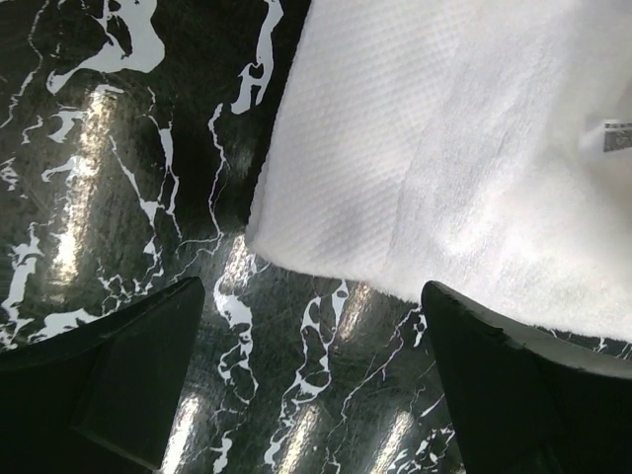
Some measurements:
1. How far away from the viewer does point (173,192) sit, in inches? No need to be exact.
7 in
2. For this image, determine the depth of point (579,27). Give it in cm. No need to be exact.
20 cm
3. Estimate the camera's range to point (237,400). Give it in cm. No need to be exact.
24 cm
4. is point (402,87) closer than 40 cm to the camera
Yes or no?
yes
